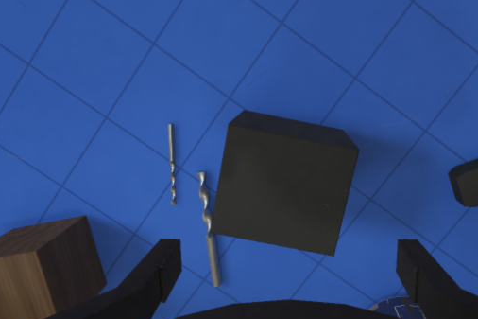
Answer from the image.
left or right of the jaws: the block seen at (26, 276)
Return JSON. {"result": "left"}
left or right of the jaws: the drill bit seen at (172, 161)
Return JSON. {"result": "left"}
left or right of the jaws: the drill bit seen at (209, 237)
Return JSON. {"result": "left"}
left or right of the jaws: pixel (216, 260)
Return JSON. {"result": "left"}
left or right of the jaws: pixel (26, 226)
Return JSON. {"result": "left"}
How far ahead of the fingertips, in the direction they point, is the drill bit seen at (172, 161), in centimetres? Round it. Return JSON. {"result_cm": 13}
